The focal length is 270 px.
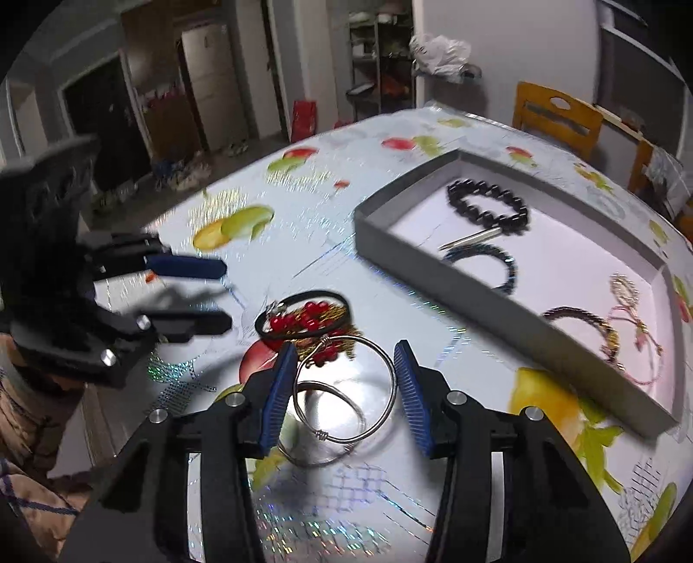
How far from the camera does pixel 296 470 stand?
0.344 ft

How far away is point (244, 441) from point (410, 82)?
2.964 m

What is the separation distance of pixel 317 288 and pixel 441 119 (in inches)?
20.49

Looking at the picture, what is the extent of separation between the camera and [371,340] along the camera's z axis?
0.152 meters

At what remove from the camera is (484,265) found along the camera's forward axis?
0.595 ft

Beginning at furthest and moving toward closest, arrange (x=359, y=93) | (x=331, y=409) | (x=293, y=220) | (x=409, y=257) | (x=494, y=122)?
(x=359, y=93), (x=494, y=122), (x=293, y=220), (x=409, y=257), (x=331, y=409)

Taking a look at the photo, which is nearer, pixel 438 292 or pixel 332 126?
pixel 438 292

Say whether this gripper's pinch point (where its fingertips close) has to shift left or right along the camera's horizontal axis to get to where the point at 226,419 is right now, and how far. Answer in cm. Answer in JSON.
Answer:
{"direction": "left", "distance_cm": 3.6}

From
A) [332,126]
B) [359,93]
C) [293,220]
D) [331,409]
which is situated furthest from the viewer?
[332,126]

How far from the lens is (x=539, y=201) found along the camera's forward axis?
21.9 centimetres

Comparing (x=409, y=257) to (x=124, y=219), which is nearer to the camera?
(x=409, y=257)

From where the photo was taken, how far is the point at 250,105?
2.557 meters

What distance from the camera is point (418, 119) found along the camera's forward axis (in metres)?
0.472

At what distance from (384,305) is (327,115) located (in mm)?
2531

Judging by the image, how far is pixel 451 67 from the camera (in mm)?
793

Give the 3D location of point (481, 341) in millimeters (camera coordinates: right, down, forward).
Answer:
(83, 35, 143)

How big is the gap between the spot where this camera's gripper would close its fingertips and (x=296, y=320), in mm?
42

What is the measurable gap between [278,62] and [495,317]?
279.1 cm

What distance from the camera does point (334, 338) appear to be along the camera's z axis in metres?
0.148

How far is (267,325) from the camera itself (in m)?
0.162

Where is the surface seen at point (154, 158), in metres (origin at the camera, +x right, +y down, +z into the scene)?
(-2.346, -1.557, 2.419)

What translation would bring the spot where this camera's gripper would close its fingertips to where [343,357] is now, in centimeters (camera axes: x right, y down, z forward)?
(-0.1, 0.5, 1.8)

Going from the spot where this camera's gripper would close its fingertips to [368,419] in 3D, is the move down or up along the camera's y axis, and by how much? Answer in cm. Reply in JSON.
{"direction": "down", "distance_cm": 3.1}

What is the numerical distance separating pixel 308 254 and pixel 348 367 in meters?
0.100

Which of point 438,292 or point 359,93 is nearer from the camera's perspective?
point 438,292

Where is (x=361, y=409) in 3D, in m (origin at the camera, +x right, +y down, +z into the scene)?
(0.009, 0.064, 0.125)

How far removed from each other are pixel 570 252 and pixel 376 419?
9.04 inches
